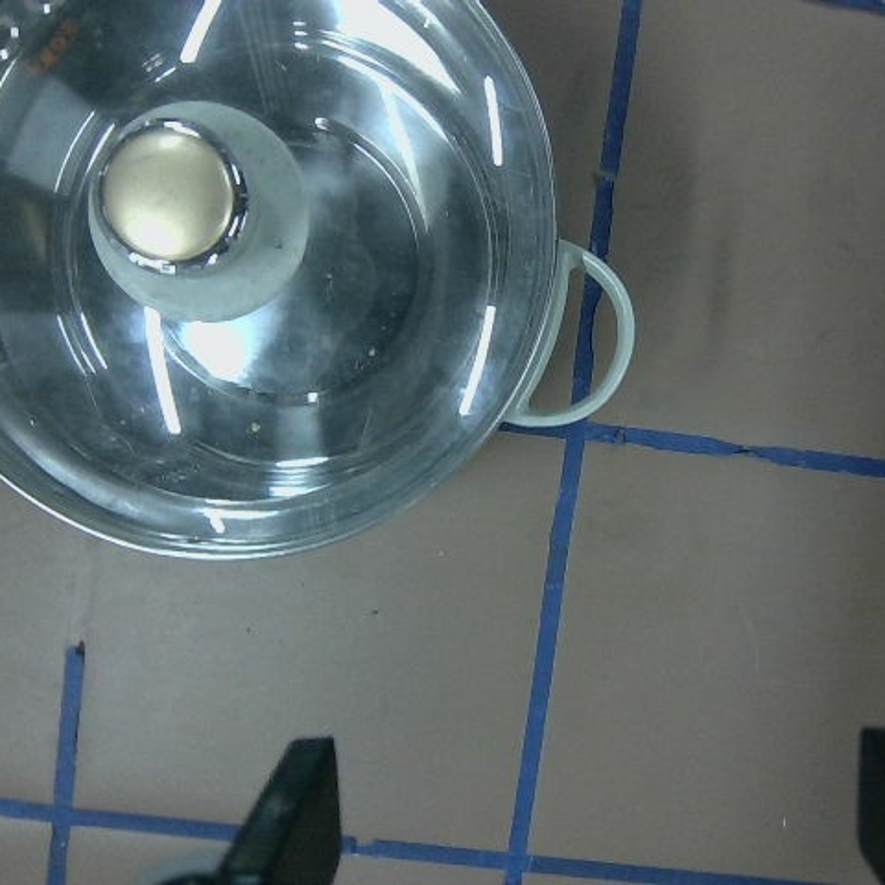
Is it an upward or downward move in the gripper's image to point at the pot at (253,262)?

Up.

what's the side-to-side gap from the fingers to the pot at (253,262)

Left by 0.099 m.

How far must you still advance to be level with the pot at (253,262)?

Approximately 0.119 m.

